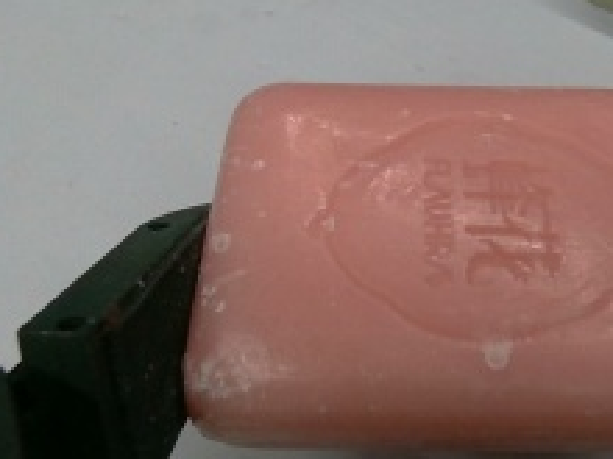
**Looking at this photo, what's the depth of point (575,410)? (Unit: cm) Roughly is fine.**
Measured from the camera, point (575,410) is 6 centimeters away.

**What's the straight distance from point (168,134) over to point (377,257)? (Unit: cm) Roughly is fine.**
The real-world distance between point (168,134) and point (377,257) is approximately 11 centimeters.

**Tell me: point (151,4) or point (377,257), which is nearer the camera?**
Of the two, point (151,4) and point (377,257), the one nearest the camera is point (377,257).

**Range to point (232,15)? (Unit: cm) Roughly is fine.**
Point (232,15) lies at roughly 20 centimeters from the camera.

